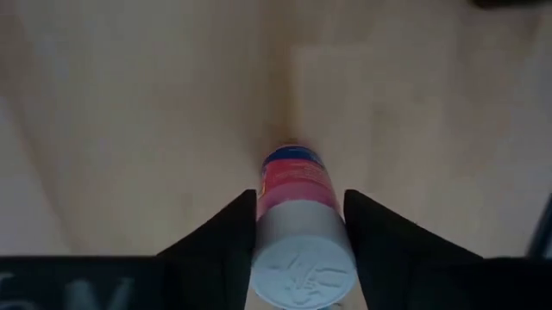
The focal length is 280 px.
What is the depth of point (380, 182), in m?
0.181
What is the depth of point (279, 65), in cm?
14.3
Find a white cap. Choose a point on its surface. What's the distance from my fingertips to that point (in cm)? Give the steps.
Where the fingertips would meet: pixel (303, 206), depth ≈ 11.0 cm
White cap: pixel (297, 228), depth ≈ 8.3 cm
Forward = object depth - fingertip depth = 8.3 - 11.0 = -2.7 cm
Right of the fingertips ≈ -0.4 cm
Down from the fingertips ≈ 0.2 cm
Distance = sqrt(forward^2 + right^2 + down^2) = sqrt((-2.7)^2 + (-0.4)^2 + 0.2^2) = 2.7 cm
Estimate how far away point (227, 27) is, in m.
0.132
